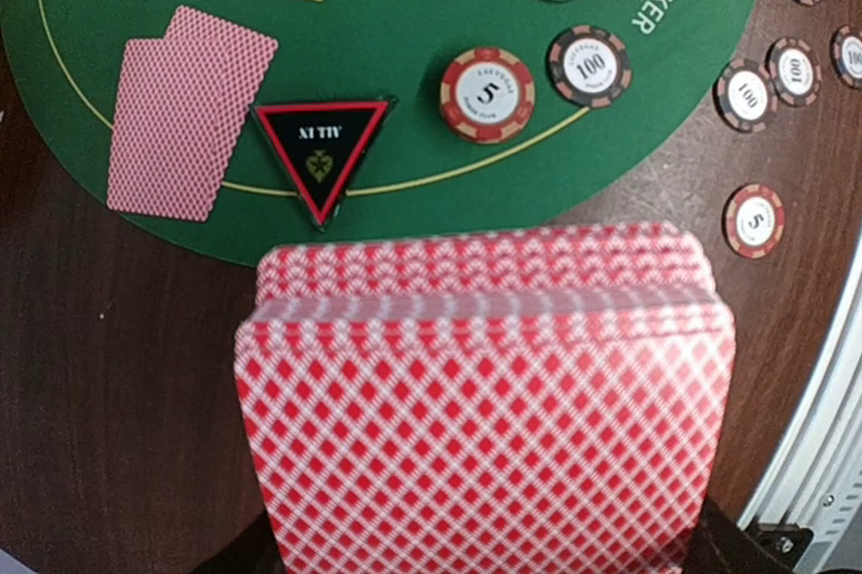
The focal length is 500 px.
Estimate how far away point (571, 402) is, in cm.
5.7
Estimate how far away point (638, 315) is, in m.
0.058
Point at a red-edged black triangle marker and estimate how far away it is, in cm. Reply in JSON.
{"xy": [321, 140], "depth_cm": 20.6}
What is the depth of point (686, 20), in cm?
22.5
